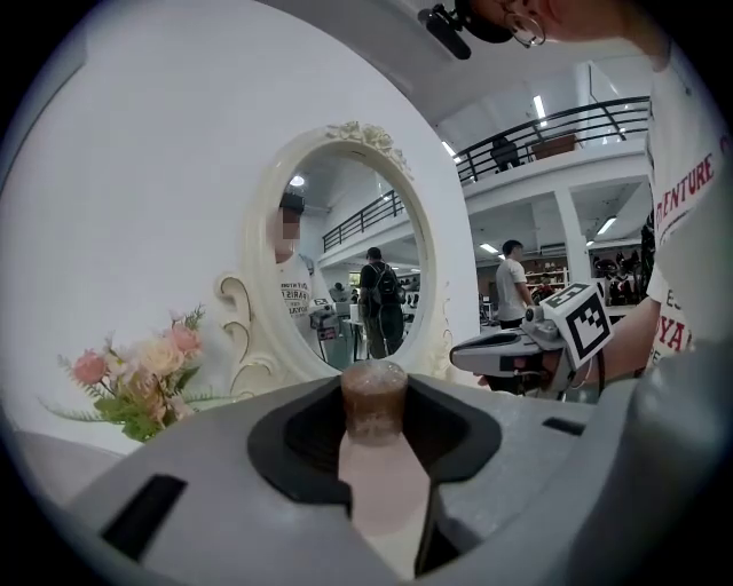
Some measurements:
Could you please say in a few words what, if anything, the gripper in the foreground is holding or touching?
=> A small, brownish, translucent cylindrical object
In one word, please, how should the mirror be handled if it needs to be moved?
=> Carefully
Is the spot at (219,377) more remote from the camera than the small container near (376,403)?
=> Yep.
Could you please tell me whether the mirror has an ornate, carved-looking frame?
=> Yes, the mirror has an ornate frame with decorative carving.
